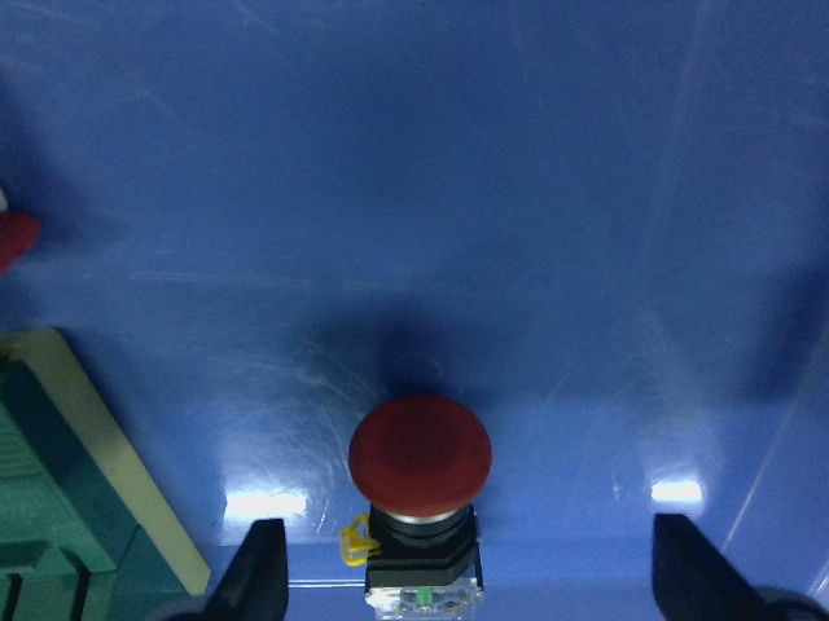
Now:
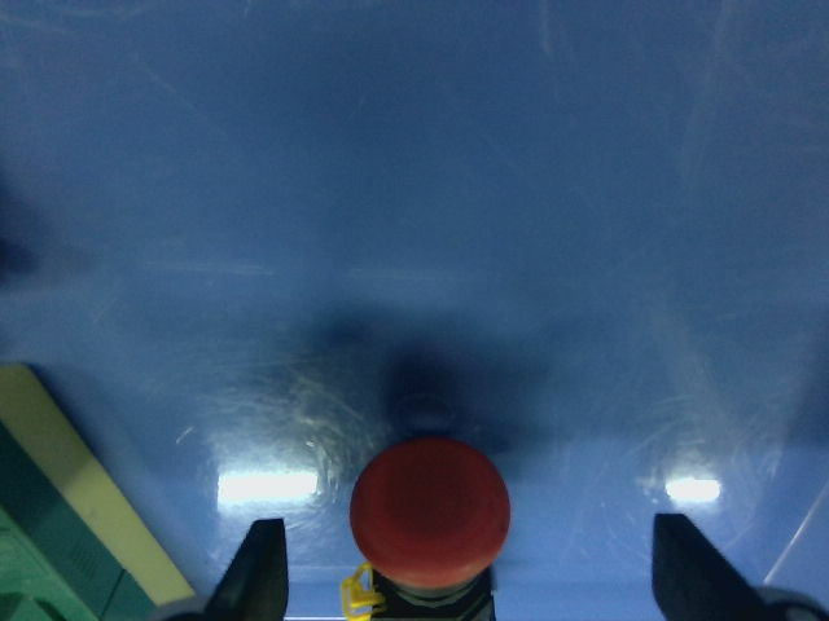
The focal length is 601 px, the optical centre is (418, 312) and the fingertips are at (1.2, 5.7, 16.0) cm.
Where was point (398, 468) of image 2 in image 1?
[392, 419]
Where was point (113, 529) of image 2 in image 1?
[129, 486]
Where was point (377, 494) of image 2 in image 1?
[373, 441]
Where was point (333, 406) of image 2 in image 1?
[333, 367]
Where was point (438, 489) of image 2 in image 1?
[428, 436]
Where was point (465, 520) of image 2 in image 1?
[452, 460]
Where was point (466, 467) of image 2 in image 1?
[453, 418]
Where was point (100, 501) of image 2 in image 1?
[118, 458]
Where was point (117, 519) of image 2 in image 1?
[132, 477]
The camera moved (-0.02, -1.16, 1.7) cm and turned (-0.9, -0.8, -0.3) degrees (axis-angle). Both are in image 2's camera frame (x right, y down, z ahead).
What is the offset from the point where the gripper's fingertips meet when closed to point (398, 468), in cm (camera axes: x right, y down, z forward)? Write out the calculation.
In image 1: (392, 419)
Lens distortion: small
Corrected for the turn = (392, 419) rotated by (0.9, 0.8, 0.3) degrees = (400, 409)
Shift in y = 409 - 468 = -59 px
Pixels from centre = 409 - 312 = 97 px
Depth = (focal length * move down - pixels from centre * move ahead) / shift = (601 * (-1.16) - 97 * 1.7) / (-59) = (-697.16 - 164.9) / (-59) = -862.06 / (-59) = 14.6 cm
Right of the camera = (x - centre x) * depth / focal length = (398 - 418) * 14.6 / 601 = -0.5 cm
Down from the camera = (y - centre y) * depth / focal length = (468 - 312) * 14.6 / 601 = 3.8 cm
Offset = (right, down, depth) - fingertips = (-0.5, 3.8, 14.6) - (1.2, 5.7, 16.0) = (-1.7, -1.9, -1.4) cm
Between the fingers? no
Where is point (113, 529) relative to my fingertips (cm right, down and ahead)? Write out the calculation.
In image 1: (129, 486)
Lens distortion: small
Corrected for the turn = (129, 486) rotated by (0.9, 0.8, 0.3) degrees = (140, 473)
Shift in y = 473 - 529 = -56 px
Pixels from centre = 473 - 312 = 161 px
Depth = (focal length * move down - pixels from centre * move ahead) / shift = (601 * (-1.16) - 161 * 1.7) / (-56) = (-697.16 - 273.7) / (-56) = -970.86 / (-56) = 17.3 cm
Right of the camera = (x - centre x) * depth / focal length = (113 - 418) * 17.3 / 601 = -8.8 cm
Down from the camera = (y - centre y) * depth / focal length = (529 - 312) * 17.3 / 601 = 6.2 cm
Offset = (right, down, depth) - fingertips = (-8.8, 6.2, 17.3) - (1.2, 5.7, 16.0) = (-10.0, 0.5, 1.3) cm
Between the fingers? no
